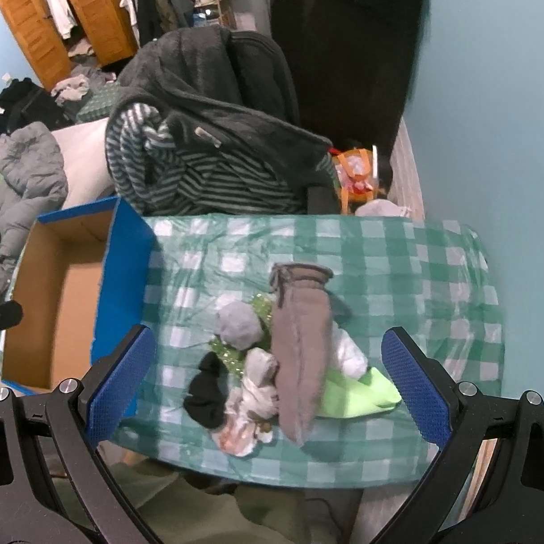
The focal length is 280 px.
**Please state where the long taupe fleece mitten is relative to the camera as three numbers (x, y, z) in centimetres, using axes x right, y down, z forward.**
[3.4, 9.4, 26.3]

